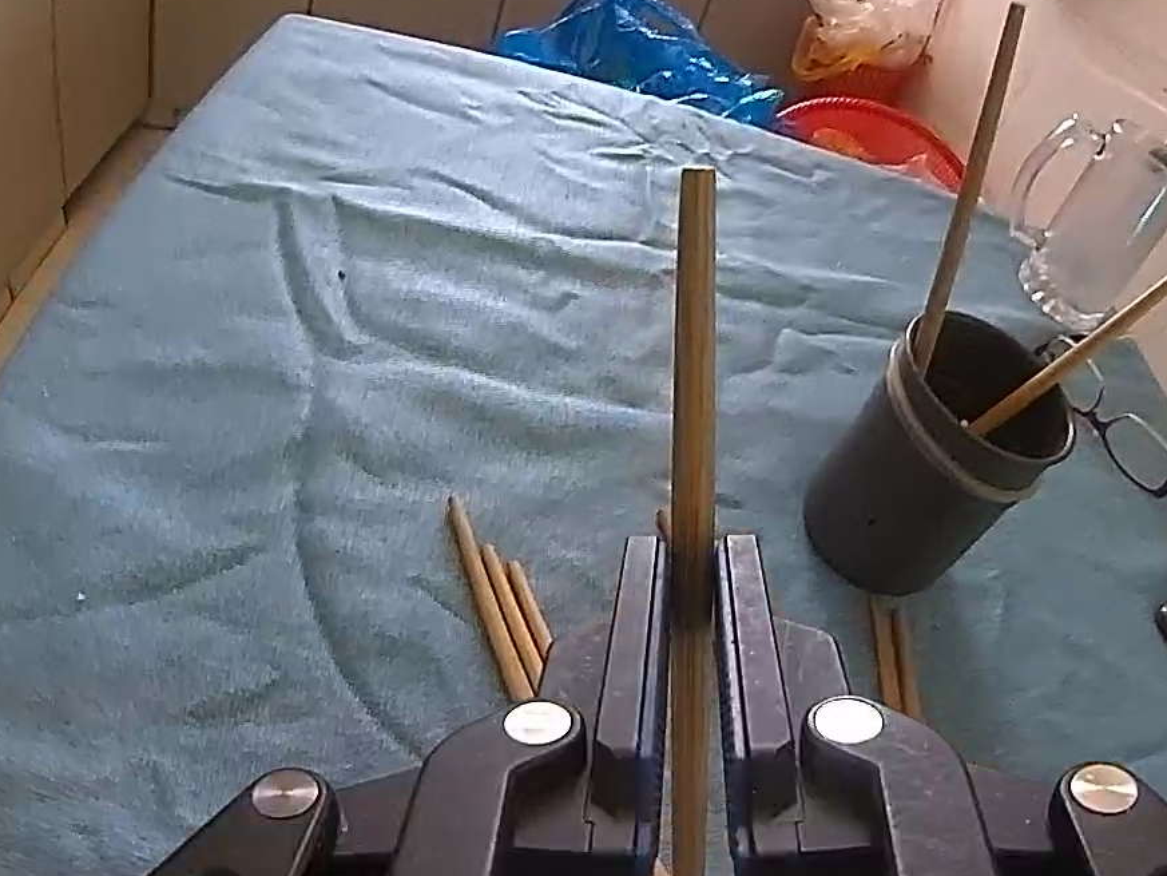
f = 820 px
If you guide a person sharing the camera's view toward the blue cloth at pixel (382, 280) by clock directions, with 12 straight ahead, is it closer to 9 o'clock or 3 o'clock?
9 o'clock
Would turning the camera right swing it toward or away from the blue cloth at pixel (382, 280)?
away from
